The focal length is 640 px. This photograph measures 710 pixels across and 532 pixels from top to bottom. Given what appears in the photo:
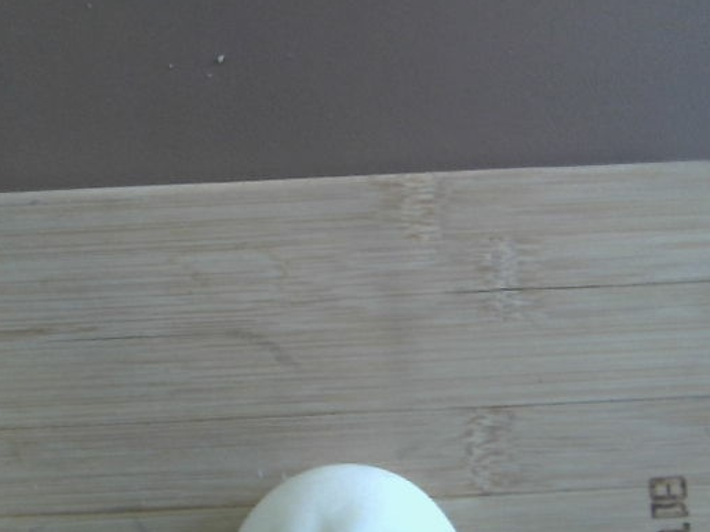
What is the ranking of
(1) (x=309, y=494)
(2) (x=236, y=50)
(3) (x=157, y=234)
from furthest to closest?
(2) (x=236, y=50) → (3) (x=157, y=234) → (1) (x=309, y=494)

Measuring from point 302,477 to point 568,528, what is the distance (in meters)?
0.072

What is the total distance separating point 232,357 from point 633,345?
0.108 metres

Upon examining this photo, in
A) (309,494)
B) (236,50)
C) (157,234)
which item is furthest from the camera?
(236,50)

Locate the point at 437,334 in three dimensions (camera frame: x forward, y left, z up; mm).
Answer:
(175, -22, -18)

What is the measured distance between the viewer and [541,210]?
7.11 inches

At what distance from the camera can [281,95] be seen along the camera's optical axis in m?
0.197

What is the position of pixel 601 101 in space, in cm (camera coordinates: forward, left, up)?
(20.2, -7.6, 5.1)

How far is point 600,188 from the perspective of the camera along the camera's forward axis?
0.598 feet

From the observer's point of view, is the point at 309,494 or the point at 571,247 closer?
the point at 309,494

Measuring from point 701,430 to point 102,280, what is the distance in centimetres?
16.6

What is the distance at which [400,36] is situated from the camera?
0.201 m

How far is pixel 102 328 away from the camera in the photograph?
170mm

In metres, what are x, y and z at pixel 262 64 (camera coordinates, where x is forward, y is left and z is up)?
(0.198, 0.029, 0.063)

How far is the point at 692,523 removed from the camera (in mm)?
174

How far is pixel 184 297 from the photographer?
0.565ft

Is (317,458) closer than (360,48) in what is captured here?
Yes

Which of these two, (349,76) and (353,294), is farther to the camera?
(349,76)

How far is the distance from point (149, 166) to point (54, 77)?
41mm

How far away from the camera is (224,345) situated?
171 mm

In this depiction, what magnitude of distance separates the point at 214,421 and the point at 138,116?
0.095 metres

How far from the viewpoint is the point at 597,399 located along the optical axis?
0.175 metres
